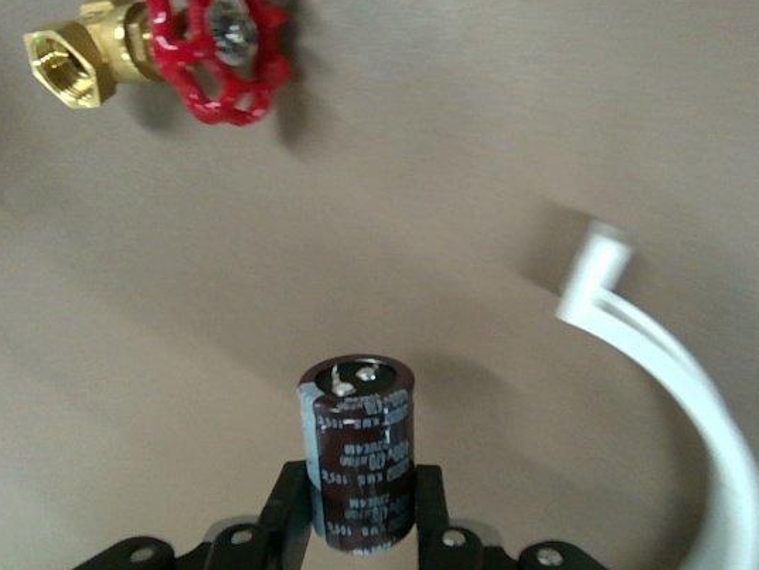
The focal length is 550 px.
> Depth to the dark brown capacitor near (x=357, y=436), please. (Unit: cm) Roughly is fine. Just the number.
13
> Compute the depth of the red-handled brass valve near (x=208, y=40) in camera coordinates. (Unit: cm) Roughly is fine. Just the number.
14
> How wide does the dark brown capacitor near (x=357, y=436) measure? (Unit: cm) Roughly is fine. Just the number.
3
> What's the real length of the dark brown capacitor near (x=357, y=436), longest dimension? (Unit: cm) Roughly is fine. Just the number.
5
